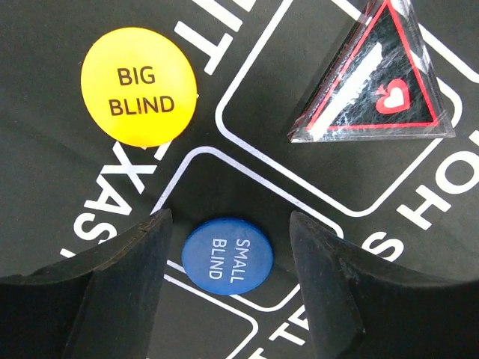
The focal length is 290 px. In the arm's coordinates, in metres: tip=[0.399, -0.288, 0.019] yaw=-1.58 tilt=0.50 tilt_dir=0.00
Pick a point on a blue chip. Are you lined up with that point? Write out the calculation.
Blue chip: at (227, 256)
Going straight down, the gripper lands at: (230, 217)
Offset right in the image ≈ -0.002 m
Offset up in the image ≈ -0.022 m
Image right, in the arm's axes = (cos(yaw), sin(yaw)) = (cos(-1.58), sin(-1.58)) = (-0.009, -1.000)
Image up, in the arm's axes = (-sin(yaw), cos(yaw)) = (1.000, -0.009)
Move = offset right × image right + offset up × image up = -0.002 × (-0.009, -1.000) + (-0.022) × (1.000, -0.009) = (-0.022, 0.002) m
Target = tip + move = (0.399, -0.288) + (-0.022, 0.002) = (0.377, -0.286) m
Length of the move = √((-0.022)² + 0.002²) = 0.022 m
Lined up (within 0.02 m)? 0.022 ≥ 0.02, so no
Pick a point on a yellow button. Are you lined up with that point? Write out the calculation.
Yellow button: at (138, 81)
Going straight down, the gripper lands at: (230, 217)
Offset right in the image ≈ -0.039 m
Offset up in the image ≈ 0.066 m
Image right, in the arm's axes = (cos(yaw), sin(yaw)) = (cos(-1.58), sin(-1.58)) = (-0.009, -1.000)
Image up, in the arm's axes = (-sin(yaw), cos(yaw)) = (1.000, -0.009)
Move = offset right × image right + offset up × image up = -0.039 × (-0.009, -1.000) + 0.066 × (1.000, -0.009) = (0.066, 0.038) m
Target = tip + move = (0.399, -0.288) + (0.066, 0.038) = (0.465, -0.250) m
Length of the move = √(0.066² + 0.038²) = 0.076 m
Lined up (within 0.02 m)? 0.076 ≥ 0.02, so no
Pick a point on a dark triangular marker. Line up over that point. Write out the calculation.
Dark triangular marker: at (378, 93)
Going straight down, the gripper lands at: (230, 217)
Offset right in the image ≈ 0.061 m
Offset up in the image ≈ 0.063 m
Image right, in the arm's axes = (cos(yaw), sin(yaw)) = (cos(-1.58), sin(-1.58)) = (-0.009, -1.000)
Image up, in the arm's axes = (-sin(yaw), cos(yaw)) = (1.000, -0.009)
Move = offset right × image right + offset up × image up = 0.061 × (-0.009, -1.000) + 0.063 × (1.000, -0.009) = (0.062, -0.062) m
Target = tip + move = (0.399, -0.288) + (0.062, -0.062) = (0.461, -0.350) m
Length of the move = √(0.062² + (-0.062)²) = 0.088 m
Lined up already (within 0.02 m)? 0.088 ≥ 0.02, so no
